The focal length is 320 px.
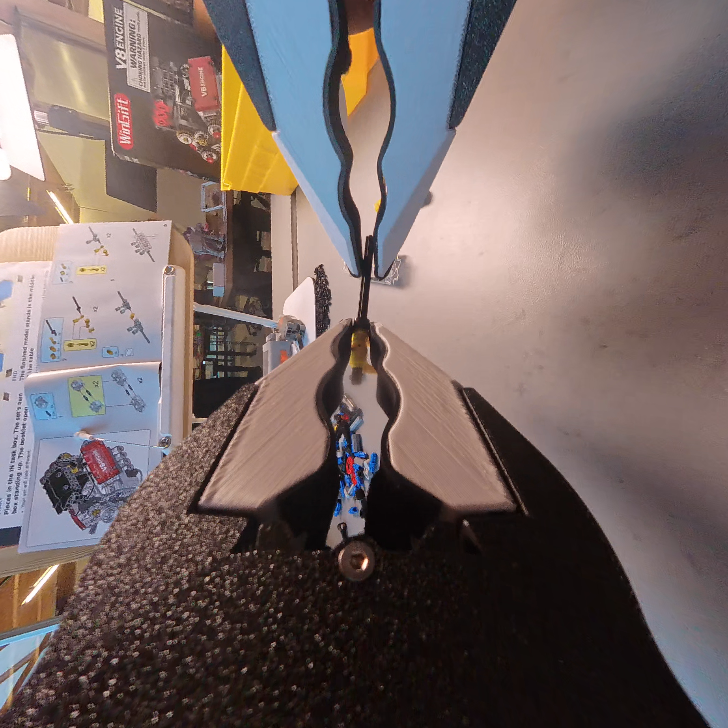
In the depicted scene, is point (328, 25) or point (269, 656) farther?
point (328, 25)

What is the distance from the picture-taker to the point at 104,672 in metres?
0.041

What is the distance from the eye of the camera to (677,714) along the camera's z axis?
42 millimetres

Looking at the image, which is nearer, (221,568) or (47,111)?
(221,568)

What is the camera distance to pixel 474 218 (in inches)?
6.98

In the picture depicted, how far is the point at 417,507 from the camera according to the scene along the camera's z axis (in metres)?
0.070

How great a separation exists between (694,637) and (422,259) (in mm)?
206

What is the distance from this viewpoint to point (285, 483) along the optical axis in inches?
2.69

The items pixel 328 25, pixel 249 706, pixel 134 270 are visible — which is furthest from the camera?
pixel 134 270

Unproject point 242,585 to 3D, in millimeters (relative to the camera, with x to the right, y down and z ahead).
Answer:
(-19, 34, 49)

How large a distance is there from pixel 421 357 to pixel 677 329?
3.24 inches

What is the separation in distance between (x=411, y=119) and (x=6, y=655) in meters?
5.648

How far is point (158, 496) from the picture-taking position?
0.216 ft

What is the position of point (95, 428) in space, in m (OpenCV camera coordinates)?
(-0.280, 0.067, 0.331)

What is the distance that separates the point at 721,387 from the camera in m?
0.095

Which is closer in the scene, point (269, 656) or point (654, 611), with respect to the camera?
point (269, 656)

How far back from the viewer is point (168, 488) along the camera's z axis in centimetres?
6.7

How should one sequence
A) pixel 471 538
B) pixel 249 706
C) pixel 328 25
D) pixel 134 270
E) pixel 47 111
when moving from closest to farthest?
pixel 249 706 → pixel 471 538 → pixel 328 25 → pixel 134 270 → pixel 47 111

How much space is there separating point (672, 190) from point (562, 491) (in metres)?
0.109

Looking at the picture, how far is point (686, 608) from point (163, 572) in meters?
0.150

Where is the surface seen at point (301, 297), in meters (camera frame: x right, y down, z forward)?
(-0.090, -0.094, 0.449)

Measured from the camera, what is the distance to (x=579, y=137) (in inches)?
5.08

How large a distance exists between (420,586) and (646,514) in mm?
109
